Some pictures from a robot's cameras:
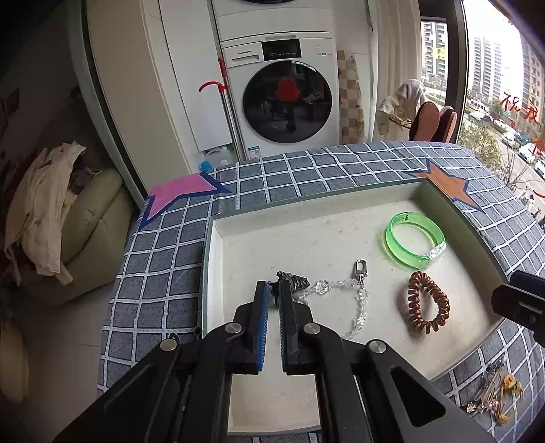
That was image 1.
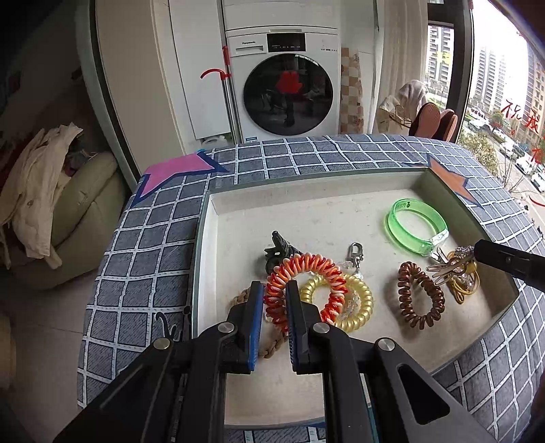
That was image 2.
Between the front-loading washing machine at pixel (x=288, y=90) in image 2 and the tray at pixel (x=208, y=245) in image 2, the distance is 1.077 meters.
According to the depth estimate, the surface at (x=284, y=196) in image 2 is 0.230 meters from the camera.
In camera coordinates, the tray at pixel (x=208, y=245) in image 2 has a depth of 0.183 meters.
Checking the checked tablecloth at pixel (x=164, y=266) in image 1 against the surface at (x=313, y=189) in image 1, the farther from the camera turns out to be the surface at (x=313, y=189) in image 1.
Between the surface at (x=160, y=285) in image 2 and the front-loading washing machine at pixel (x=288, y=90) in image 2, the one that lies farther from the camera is the front-loading washing machine at pixel (x=288, y=90) in image 2.
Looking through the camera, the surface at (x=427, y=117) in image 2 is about 0.574 meters away.
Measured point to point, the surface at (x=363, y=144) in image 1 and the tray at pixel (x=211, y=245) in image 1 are 0.354 meters apart.
